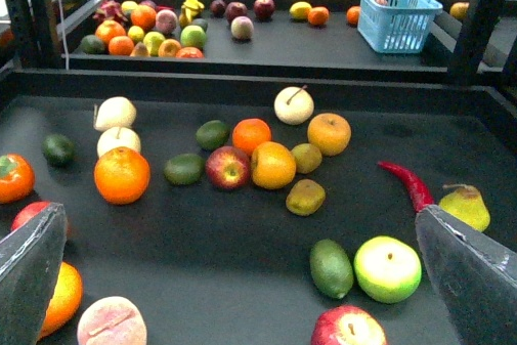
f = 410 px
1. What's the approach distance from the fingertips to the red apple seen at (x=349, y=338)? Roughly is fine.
Approx. 19 centimeters
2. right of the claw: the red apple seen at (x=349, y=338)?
Yep
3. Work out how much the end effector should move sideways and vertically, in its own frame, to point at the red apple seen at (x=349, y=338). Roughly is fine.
Right: 15 centimeters, then down: 35 centimeters
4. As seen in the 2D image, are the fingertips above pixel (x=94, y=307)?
Yep
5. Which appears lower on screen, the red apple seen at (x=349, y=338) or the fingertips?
The red apple seen at (x=349, y=338)
